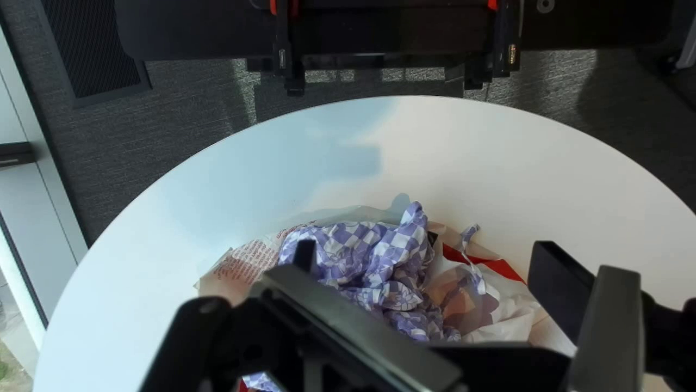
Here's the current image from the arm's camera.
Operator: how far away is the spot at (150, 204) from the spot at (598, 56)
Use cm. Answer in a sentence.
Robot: The distance of the spot at (598, 56) from the spot at (150, 204) is about 120.9 centimetres.
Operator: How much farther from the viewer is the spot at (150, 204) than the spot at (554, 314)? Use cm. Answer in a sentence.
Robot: The spot at (150, 204) sits deeper in the scene than the spot at (554, 314), by 33.8 centimetres.
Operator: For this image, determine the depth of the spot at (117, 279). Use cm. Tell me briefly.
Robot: The spot at (117, 279) sits 50.8 centimetres from the camera.
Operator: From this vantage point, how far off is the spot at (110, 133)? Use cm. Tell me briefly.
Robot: The spot at (110, 133) is at a depth of 126.4 centimetres.
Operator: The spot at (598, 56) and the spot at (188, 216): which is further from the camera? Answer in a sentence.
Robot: In terms of distance to the camera, between the spot at (598, 56) and the spot at (188, 216) the larger belongs to the spot at (598, 56).
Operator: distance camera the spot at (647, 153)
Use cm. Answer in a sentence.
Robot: The spot at (647, 153) appears at a camera distance of 117.9 centimetres.
